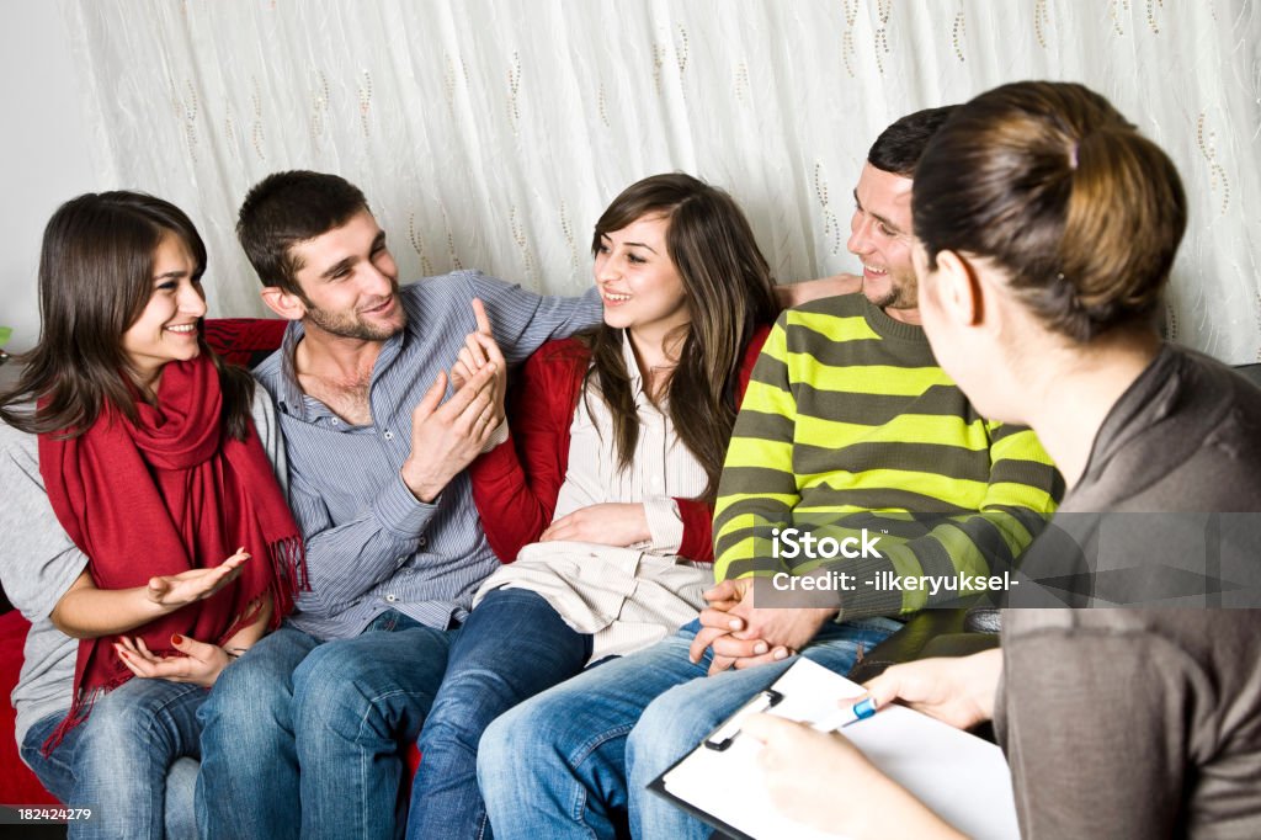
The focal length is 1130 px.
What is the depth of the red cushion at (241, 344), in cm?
239.1
